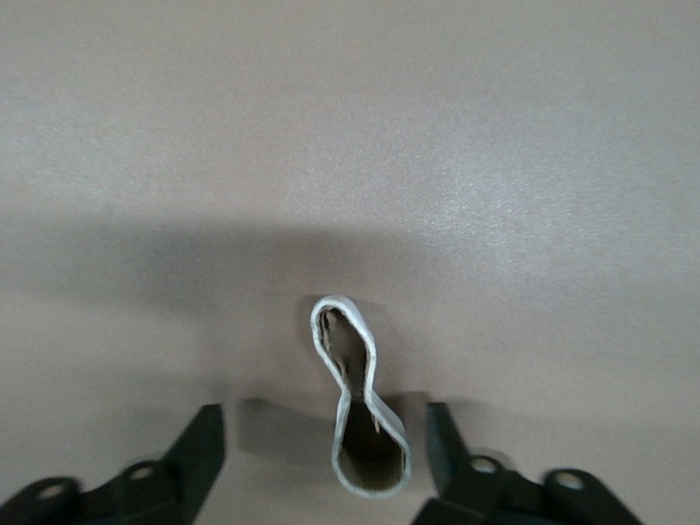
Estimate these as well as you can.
Can you tell how far the point at (623,136) is from the camera?
0.146 m
What is the true 3D distance from the point at (385,436) to the point at (327,173)?
0.098 m
How far is the point at (139,202) from where the picture was taken?
0.152 m
Give me the range from the camera to the point at (675,147).
0.146 m
Between the point at (105,281) and the point at (161,196), how far is it?
0.038 m
0.09 m: is the point at (327,173) farther than that from the camera? Answer yes or no.
yes
In this picture, how far from the camera is the point at (385,436)?
0.155 m
